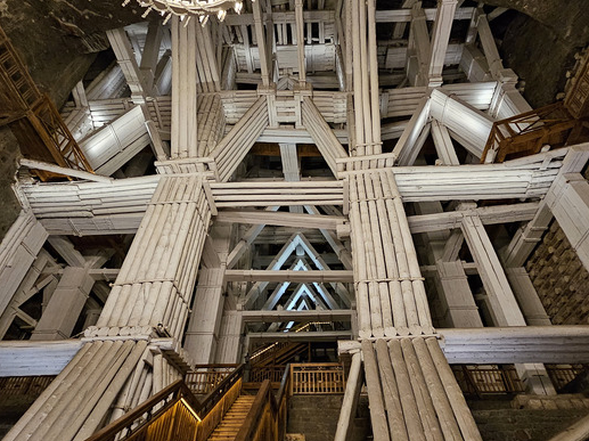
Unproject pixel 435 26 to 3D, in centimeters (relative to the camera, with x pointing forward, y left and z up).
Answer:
(1000, -378, 521)

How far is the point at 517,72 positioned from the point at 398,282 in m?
8.63

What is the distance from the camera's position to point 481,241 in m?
9.65

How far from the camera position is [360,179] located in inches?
333

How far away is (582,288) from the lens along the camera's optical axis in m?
7.96

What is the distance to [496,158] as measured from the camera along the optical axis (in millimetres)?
8674

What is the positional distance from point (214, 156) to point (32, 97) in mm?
4315

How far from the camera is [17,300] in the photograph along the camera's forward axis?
29.9 feet

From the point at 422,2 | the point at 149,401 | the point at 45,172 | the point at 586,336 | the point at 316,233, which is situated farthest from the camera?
the point at 316,233

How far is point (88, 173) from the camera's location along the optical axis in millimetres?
8620

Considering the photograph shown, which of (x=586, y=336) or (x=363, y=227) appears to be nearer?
(x=586, y=336)

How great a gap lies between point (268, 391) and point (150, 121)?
8940 millimetres

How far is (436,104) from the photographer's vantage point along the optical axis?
10.8 metres

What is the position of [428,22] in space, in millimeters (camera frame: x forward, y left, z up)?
(13956, -5019, 7441)

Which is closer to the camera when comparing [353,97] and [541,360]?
[541,360]

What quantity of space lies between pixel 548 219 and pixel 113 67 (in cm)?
1431

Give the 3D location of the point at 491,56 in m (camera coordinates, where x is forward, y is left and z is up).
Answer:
(11.10, -5.83, 4.88)

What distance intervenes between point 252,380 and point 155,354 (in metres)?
9.05

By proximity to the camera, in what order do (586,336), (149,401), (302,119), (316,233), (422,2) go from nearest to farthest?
(149,401)
(586,336)
(302,119)
(422,2)
(316,233)

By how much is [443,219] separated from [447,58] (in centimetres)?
709

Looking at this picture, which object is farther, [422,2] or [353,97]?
[422,2]

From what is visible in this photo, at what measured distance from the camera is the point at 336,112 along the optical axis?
10.9 meters

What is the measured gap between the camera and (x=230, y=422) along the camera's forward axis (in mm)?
6059
